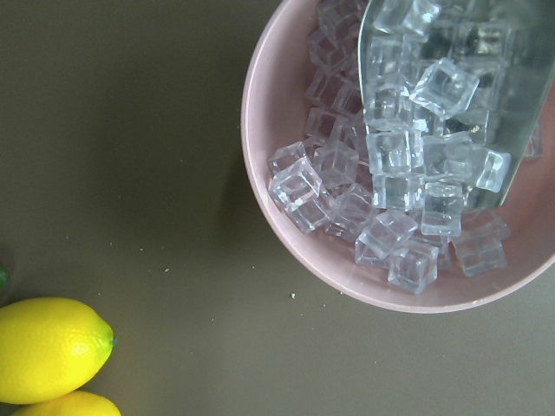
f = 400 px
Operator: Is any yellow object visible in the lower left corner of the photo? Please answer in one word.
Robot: Yes
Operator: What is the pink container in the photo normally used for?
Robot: It is normally used for holding food or other small items.
Operator: At what distance from the camera does the lemons at pixel (52,347) appear?
Robot: 25.5 centimetres
Operator: Which one is closer to the lens, the spot at (503,228) or the spot at (60,69), in this image?
Robot: The spot at (503,228)
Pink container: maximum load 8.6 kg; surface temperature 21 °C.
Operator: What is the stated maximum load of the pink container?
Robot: 8.6 kg
Operator: Give me the direct distance from the spot at (355,381) to the lemons at pixel (52,347).
Robot: 22.5 centimetres
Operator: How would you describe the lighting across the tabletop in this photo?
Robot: The lighting is fairly dim and uneven, with soft shadow on the surface beside the container.
